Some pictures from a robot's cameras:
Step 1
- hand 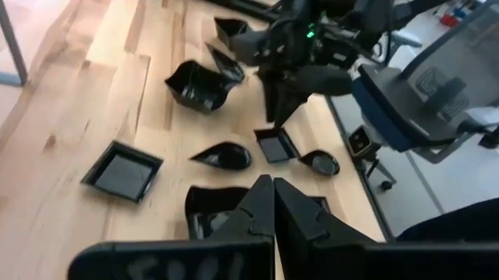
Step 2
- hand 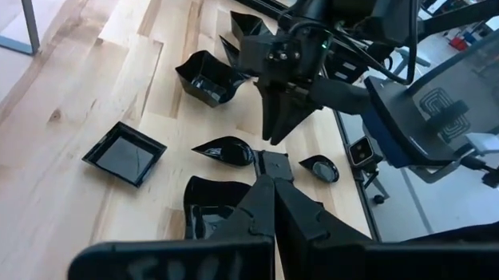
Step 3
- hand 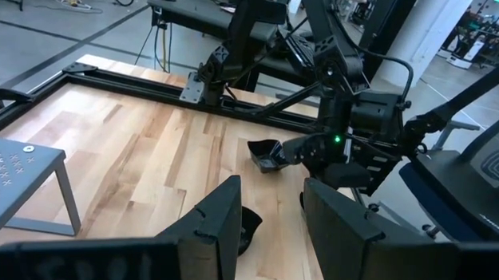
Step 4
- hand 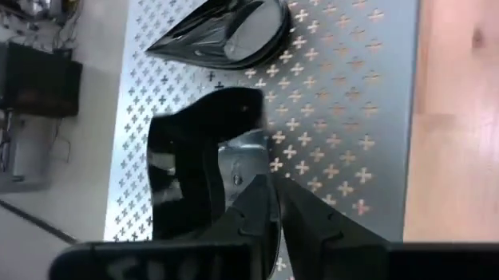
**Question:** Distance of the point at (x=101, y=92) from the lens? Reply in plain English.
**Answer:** Roughly 202.0 centimeters from the viewpoint.

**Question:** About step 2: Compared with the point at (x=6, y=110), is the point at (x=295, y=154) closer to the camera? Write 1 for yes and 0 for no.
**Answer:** 0

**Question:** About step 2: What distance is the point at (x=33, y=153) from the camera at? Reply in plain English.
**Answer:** Depth: 25.3 centimeters.

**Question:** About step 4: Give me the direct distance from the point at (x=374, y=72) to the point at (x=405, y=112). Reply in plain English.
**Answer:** 2.5 centimeters

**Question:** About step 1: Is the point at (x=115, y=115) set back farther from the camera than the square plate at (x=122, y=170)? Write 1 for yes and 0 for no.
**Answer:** 1

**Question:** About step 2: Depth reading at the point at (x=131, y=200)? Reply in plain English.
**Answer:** Roughly 26.9 centimeters.

